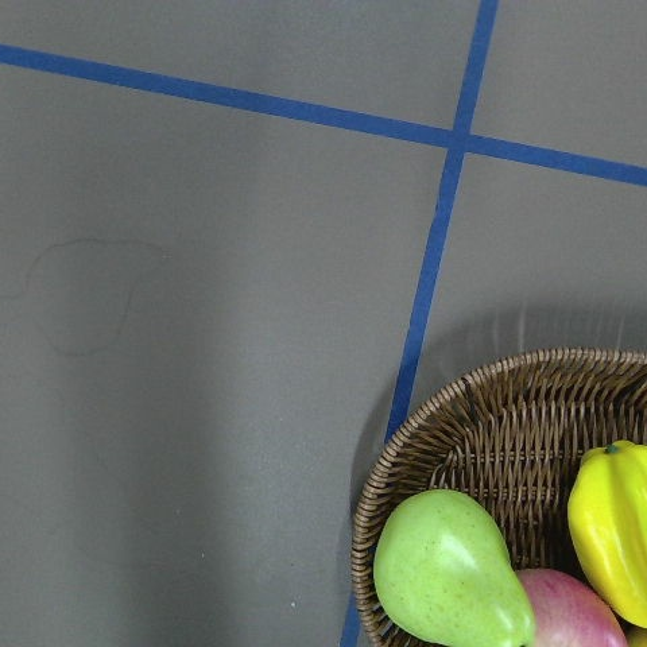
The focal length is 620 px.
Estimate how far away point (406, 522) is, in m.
0.328
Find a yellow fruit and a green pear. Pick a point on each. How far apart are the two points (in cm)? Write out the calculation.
Yellow fruit: pixel (643, 538), depth: about 31.5 cm
Green pear: pixel (450, 573), depth: about 30.5 cm
Gap across the image: about 10.2 cm
Depth gap = 31.5 - 30.5 = 1.0 cm
Straight-line distance = sqrt(gap across the image^2 + depth gap^2) = sqrt(10.2^2 + 1.0^2) = 10.2 cm
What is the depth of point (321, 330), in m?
0.367
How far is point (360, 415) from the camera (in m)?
0.373
